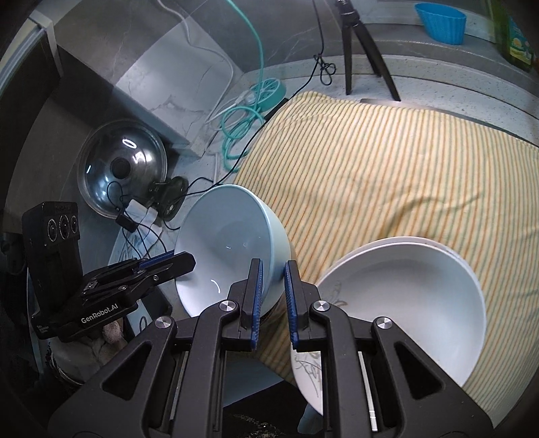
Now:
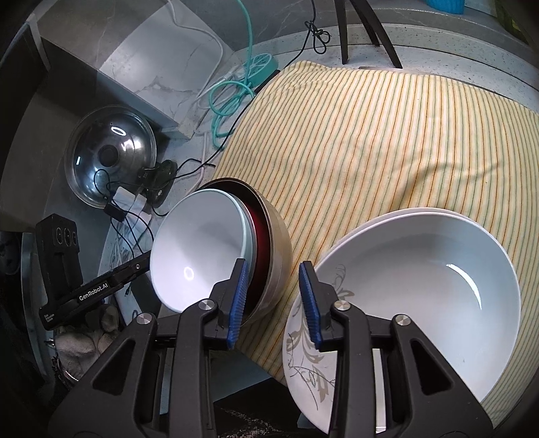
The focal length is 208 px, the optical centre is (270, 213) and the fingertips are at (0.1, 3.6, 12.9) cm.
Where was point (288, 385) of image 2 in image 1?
[299, 386]
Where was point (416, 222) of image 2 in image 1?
[399, 250]
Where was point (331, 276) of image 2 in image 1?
[330, 290]
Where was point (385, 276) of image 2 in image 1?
[373, 291]
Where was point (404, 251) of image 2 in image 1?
[388, 272]
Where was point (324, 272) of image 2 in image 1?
[324, 287]
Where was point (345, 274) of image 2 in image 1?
[341, 288]
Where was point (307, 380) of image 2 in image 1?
[314, 383]
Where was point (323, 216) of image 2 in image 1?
[324, 240]
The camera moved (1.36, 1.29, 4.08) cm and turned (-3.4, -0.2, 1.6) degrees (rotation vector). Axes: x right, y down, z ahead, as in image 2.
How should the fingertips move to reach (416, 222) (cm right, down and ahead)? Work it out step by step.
Match in image 1: (399, 250)
Lens distortion: too large to triangulate
Depth ≈ 11.1 cm
Right of the camera ≈ 9.5 cm
Down from the camera ≈ 0.6 cm
From the fingertips = (right, down, depth) - fingertips = (9.5, 0.6, 11.1) - (0.1, 3.6, 12.9) = (9.4, -3.0, -1.8) cm
Is that point where the fingertips would close? no
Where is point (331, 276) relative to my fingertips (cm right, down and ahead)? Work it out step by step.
Match in image 1: (330, 290)
Lens distortion: small
Without the rotation = (330, 290) rotated by (3.4, 0.2, -1.6) degrees = (332, 275)
Parallax in x = 332 - 331 = 1 px, too small to triangulate
Depth ≈ 14.0 cm
Right of the camera ≈ 4.4 cm
Down from the camera ≈ 4.6 cm
From the fingertips = (right, down, depth) - fingertips = (4.4, 4.6, 14.0) - (0.1, 3.6, 12.9) = (4.3, 1.0, 1.1) cm
Is that point where the fingertips would close? maybe
